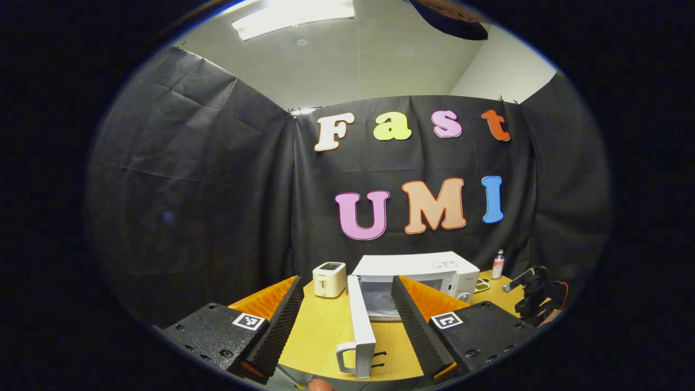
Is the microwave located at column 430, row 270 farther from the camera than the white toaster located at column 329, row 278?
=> No.
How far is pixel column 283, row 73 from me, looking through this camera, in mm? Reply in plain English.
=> In this image, the depth of pixel column 283, row 73 is roughly 1561 mm.
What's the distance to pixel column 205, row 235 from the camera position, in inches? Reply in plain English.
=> Along the camera's viewing axis, pixel column 205, row 235 is 19.6 in out.
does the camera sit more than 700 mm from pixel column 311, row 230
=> Yes.
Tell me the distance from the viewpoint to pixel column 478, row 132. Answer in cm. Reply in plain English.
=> Pixel column 478, row 132 sits 81.4 cm from the camera.
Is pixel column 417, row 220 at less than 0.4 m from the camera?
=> No.
